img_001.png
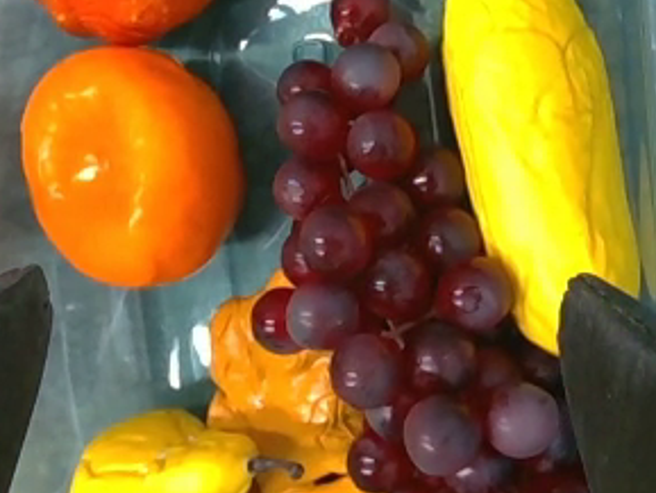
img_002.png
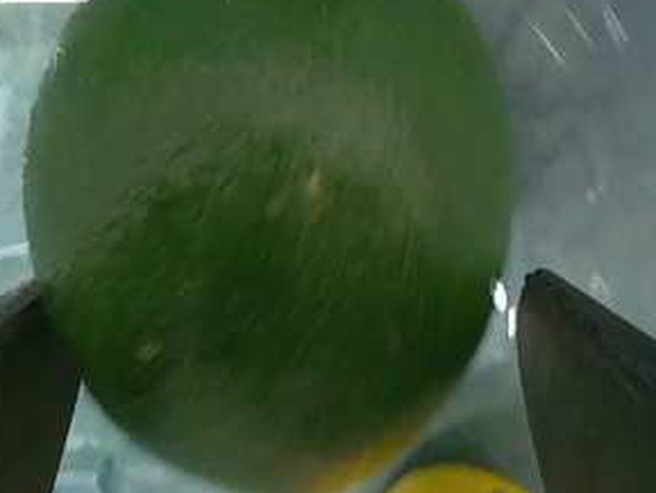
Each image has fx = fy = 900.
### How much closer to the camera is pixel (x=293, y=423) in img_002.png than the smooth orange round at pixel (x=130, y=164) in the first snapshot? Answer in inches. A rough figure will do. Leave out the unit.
7

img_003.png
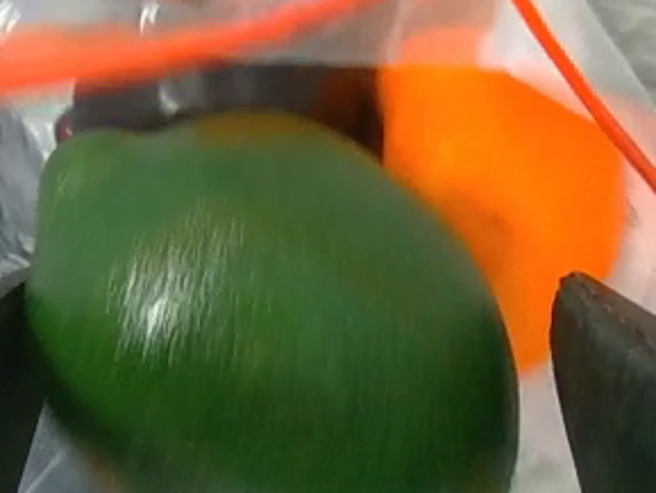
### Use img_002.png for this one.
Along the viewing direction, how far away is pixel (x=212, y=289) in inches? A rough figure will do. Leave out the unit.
4

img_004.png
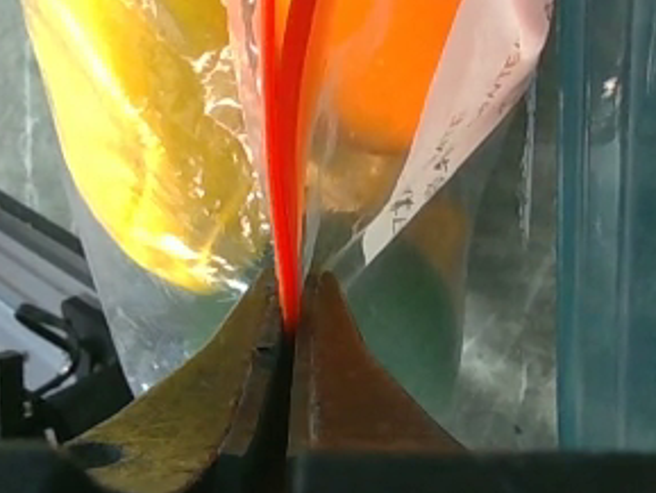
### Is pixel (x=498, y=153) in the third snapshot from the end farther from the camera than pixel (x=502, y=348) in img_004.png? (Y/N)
N

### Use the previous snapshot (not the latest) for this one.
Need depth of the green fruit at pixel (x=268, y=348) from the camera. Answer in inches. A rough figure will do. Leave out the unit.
5

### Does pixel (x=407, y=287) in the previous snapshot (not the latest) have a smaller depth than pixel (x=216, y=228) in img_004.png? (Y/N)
Y

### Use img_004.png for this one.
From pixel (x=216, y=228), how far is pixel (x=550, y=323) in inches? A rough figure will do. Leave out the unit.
7

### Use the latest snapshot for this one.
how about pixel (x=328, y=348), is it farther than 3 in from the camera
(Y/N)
Y

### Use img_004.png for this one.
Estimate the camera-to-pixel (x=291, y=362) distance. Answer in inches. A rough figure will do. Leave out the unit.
4

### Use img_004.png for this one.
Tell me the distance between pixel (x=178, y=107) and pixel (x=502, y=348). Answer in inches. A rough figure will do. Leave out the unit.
8

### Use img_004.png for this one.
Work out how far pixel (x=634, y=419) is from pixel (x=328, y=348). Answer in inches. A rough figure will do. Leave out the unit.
8

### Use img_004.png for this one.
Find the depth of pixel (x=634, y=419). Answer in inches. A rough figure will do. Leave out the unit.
11

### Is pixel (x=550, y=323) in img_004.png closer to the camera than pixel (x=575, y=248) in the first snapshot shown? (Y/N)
N

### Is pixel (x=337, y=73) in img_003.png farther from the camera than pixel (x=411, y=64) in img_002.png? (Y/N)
Y

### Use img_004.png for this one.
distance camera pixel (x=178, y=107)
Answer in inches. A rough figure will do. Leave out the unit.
6

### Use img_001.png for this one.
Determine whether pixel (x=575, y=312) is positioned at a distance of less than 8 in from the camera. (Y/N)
Y

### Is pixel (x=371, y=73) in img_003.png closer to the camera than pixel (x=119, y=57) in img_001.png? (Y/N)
Y

